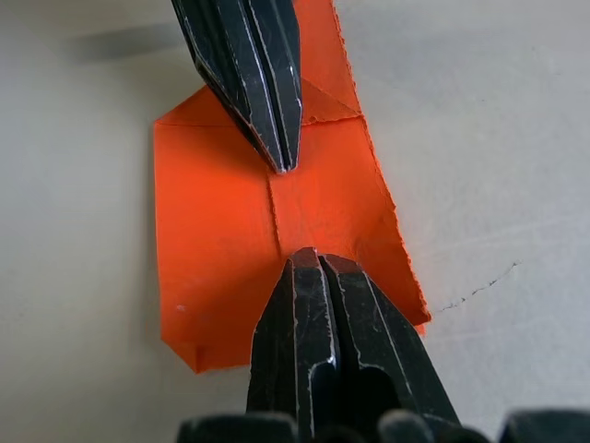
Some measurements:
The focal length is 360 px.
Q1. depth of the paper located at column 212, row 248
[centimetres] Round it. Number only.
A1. 10

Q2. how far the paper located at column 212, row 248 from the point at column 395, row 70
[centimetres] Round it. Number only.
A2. 10

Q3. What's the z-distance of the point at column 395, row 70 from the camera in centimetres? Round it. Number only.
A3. 14

